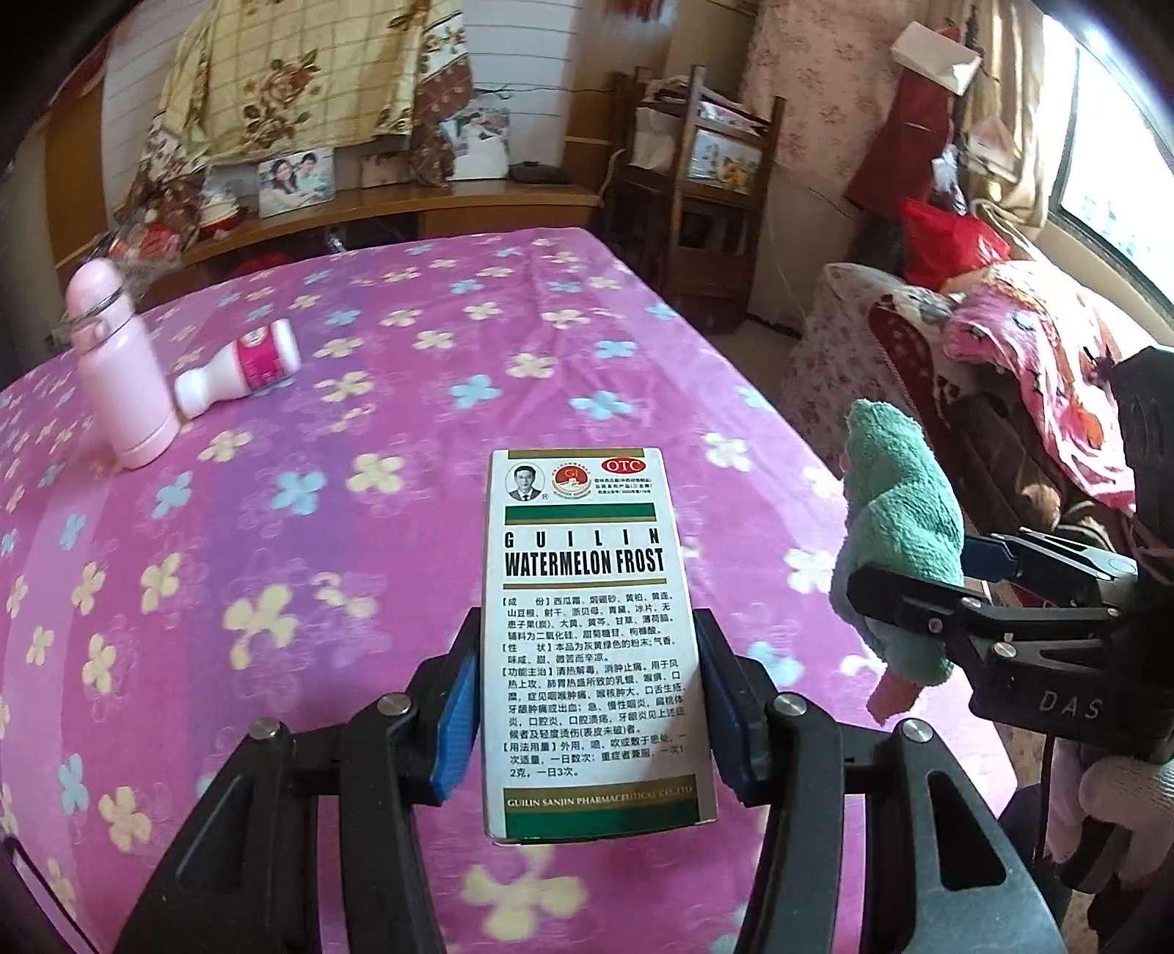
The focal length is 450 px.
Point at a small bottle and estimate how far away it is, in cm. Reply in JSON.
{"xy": [243, 362], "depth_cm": 26.0}
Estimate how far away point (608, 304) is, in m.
0.458
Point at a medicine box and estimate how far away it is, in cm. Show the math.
Position in the image: (591, 630)
Endpoints: (480, 649), (696, 638)
Span in the image = √((696 − 480)² + (649 − 638)²) = 216 px
Real span ≈ 5.0 cm
Depth = focal length × real span / span in the image = 450 × 5.0 / 216 = 10.4 cm
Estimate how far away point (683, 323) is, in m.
0.452
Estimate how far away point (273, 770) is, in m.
0.053
